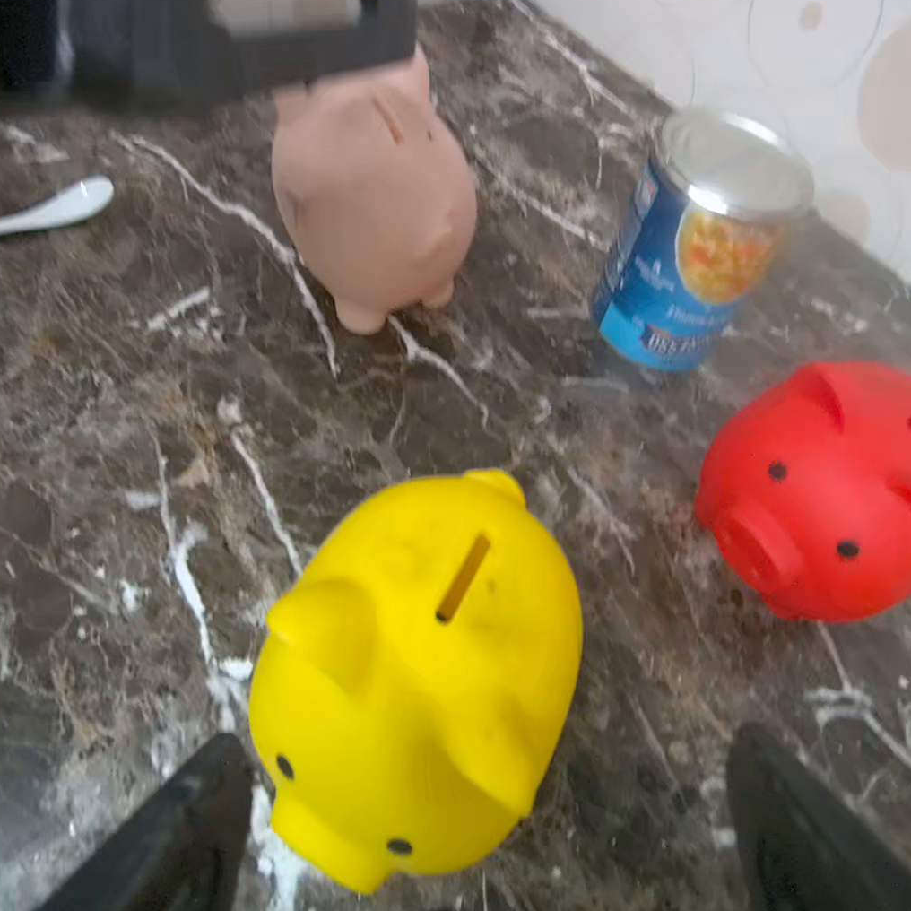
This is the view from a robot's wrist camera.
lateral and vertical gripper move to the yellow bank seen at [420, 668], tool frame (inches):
left 0.7, then down 1.6
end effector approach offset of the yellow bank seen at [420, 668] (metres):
0.054
